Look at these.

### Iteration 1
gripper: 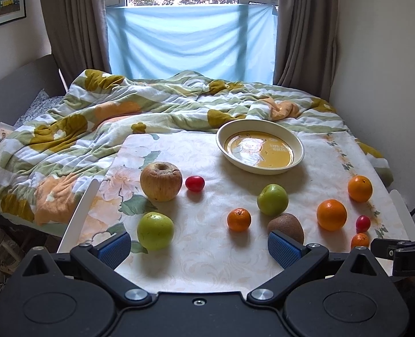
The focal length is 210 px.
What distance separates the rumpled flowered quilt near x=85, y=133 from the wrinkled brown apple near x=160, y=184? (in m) ~0.787m
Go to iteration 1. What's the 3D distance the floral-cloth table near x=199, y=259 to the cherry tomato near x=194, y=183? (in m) ~0.134m

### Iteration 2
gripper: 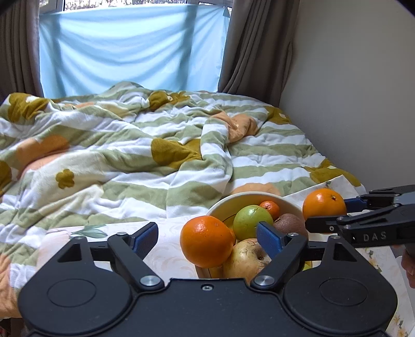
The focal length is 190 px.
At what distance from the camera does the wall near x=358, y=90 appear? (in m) ~0.625m
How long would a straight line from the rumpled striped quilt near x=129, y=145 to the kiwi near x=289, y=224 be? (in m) ~0.529m
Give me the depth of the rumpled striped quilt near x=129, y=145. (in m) ~0.585m
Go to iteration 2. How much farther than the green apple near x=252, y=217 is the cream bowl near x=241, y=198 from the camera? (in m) ~0.046m
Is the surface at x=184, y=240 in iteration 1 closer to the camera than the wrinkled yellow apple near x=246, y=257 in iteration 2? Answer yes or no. No

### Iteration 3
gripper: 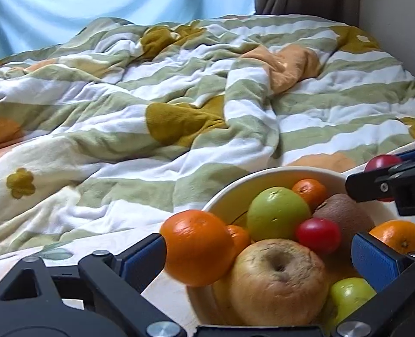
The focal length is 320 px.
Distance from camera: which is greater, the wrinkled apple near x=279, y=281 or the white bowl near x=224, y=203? The white bowl
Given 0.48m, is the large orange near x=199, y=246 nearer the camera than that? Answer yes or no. Yes
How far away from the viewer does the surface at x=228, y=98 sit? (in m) ~0.662m
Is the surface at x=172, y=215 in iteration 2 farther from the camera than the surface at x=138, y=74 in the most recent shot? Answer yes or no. No
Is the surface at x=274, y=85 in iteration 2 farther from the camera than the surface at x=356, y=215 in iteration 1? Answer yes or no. Yes

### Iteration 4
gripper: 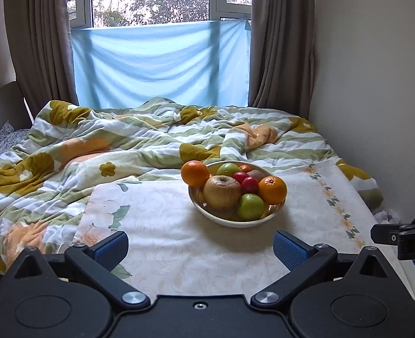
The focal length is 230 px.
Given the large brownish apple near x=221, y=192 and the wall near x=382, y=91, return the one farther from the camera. The wall
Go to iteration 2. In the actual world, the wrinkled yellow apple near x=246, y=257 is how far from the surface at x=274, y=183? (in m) ~0.421m
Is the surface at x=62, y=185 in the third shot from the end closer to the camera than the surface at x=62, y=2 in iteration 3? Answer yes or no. Yes
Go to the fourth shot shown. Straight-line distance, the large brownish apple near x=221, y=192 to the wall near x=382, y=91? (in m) ~0.923m
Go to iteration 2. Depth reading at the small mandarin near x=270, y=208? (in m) ~0.263m
